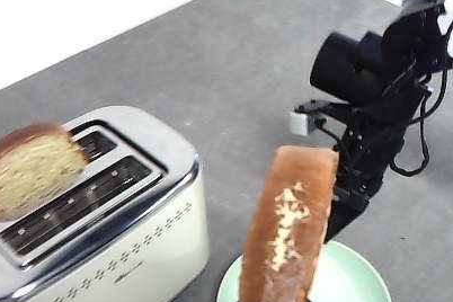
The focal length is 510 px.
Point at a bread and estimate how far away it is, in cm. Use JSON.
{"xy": [30, 166], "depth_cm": 46.3}
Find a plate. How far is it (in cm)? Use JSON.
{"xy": [348, 291], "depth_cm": 59.8}
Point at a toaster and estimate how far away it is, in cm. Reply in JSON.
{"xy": [55, 284], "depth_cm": 41.9}
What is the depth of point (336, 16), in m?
1.050
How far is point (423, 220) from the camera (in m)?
0.701
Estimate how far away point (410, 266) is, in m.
0.650
